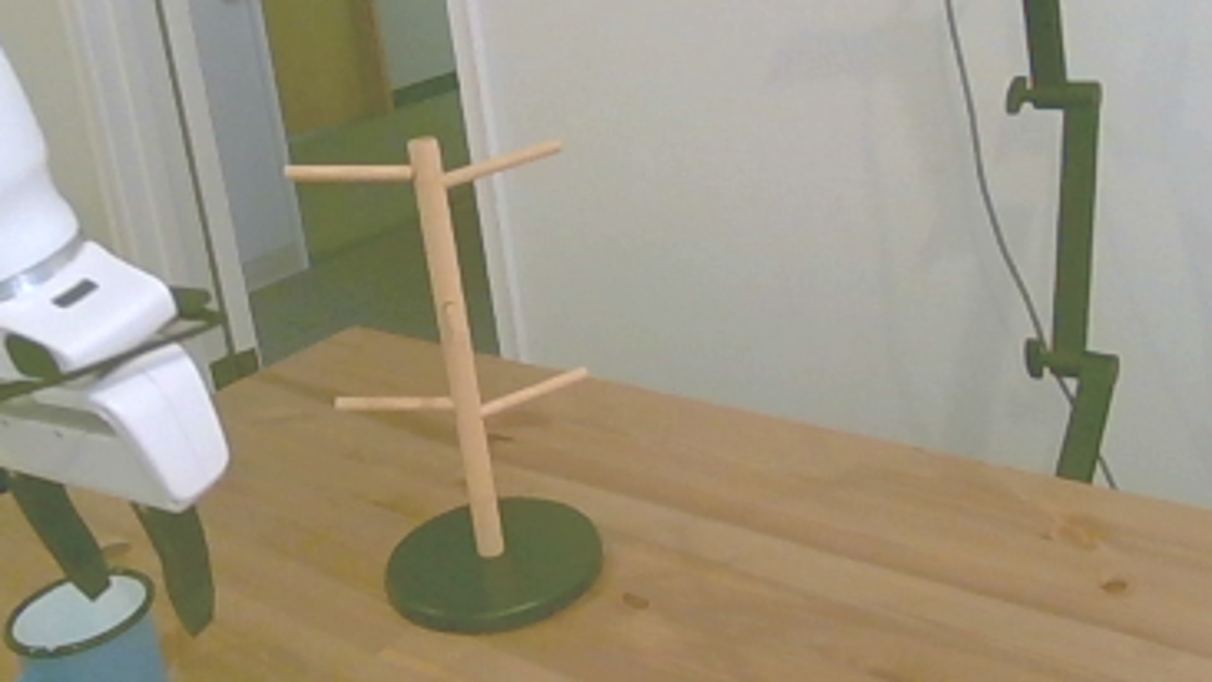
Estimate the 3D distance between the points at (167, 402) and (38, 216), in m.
0.107
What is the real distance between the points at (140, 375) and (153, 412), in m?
0.018
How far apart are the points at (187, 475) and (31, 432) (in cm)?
10.4
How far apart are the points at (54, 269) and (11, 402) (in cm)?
9.3
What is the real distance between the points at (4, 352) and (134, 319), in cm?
6.1
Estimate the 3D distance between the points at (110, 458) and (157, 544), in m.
0.059
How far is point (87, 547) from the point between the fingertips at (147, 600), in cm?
4.8
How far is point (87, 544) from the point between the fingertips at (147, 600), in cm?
4.9
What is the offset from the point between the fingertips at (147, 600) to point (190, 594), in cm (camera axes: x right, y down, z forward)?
3.4, -1.6, -3.9
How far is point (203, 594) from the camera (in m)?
0.691
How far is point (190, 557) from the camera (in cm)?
67.7
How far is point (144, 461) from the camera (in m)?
0.615
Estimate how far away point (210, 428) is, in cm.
62.9
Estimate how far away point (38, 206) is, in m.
0.619
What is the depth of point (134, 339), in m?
0.606
